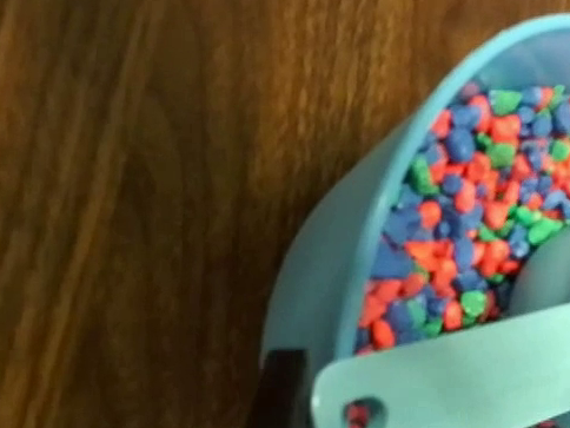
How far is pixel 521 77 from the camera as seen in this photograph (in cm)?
21.5

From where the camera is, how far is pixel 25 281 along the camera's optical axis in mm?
183

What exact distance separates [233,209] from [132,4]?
0.170ft

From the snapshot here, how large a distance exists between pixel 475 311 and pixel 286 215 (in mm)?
55

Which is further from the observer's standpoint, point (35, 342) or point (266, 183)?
point (266, 183)

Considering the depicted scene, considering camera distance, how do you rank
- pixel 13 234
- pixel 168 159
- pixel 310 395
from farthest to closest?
pixel 168 159
pixel 13 234
pixel 310 395

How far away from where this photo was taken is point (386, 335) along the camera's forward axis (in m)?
0.191

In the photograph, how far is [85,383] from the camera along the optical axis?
190 mm

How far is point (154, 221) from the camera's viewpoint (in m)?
0.202

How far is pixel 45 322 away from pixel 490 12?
174mm

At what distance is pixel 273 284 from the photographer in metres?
0.223

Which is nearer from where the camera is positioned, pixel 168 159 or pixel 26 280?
pixel 26 280

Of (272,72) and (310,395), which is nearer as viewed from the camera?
(310,395)

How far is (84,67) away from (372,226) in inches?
2.95

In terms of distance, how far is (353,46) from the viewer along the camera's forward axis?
0.243 metres

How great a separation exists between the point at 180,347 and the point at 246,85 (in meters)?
0.066

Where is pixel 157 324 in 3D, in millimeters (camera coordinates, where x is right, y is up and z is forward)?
(-29, -26, 202)

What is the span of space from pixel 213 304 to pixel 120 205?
0.034 m

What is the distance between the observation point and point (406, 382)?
0.165 m

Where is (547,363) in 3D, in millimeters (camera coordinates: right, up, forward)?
(60, -34, 191)

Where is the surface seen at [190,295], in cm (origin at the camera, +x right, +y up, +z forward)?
(-2.2, -1.9, 20.7)

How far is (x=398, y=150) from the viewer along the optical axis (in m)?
0.167

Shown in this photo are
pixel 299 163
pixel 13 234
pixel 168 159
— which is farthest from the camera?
pixel 299 163
